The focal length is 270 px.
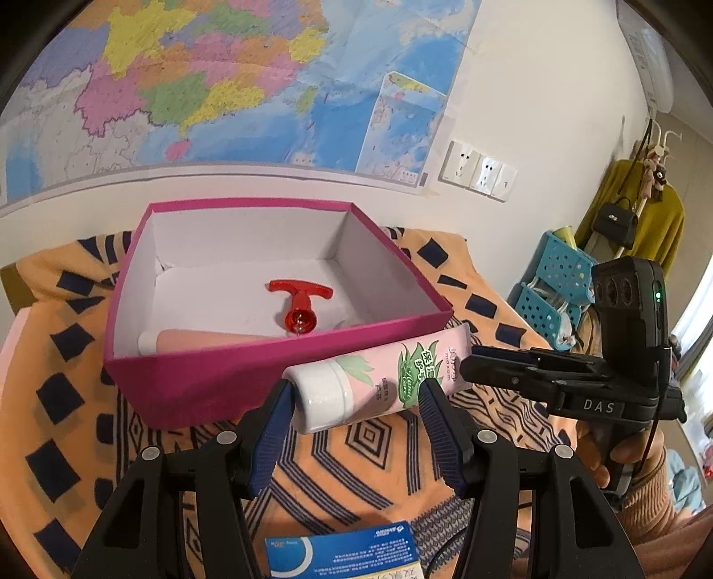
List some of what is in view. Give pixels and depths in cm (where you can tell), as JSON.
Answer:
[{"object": "magenta box", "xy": [214, 382], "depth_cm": 16.3}, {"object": "pink hand-cream tube", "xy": [379, 379], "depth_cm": 12.8}, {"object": "wall map", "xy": [200, 89]}, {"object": "blue carton", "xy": [343, 552]}, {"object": "peach tube", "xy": [200, 340], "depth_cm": 21.4}]

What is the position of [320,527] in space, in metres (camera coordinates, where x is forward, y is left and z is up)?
(0.160, 0.029, -0.167)

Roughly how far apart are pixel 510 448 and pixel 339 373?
0.079 meters

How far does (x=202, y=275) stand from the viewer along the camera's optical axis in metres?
0.327

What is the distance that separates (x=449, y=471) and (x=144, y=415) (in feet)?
0.707

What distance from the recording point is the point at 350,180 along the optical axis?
40.4cm

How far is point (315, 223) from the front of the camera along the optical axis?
14.99 inches

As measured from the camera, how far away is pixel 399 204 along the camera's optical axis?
47.3 cm

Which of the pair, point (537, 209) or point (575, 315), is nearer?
point (537, 209)

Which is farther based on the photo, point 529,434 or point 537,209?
point 537,209

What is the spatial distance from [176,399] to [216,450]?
0.130 meters

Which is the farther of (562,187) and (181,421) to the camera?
(562,187)

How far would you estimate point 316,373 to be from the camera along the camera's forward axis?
0.117 m

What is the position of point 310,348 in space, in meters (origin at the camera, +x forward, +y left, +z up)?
(0.184, 0.032, -0.026)

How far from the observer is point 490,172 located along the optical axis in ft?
1.620

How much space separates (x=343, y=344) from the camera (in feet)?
0.651

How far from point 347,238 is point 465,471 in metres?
0.371

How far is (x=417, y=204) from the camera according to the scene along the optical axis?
1.602 ft
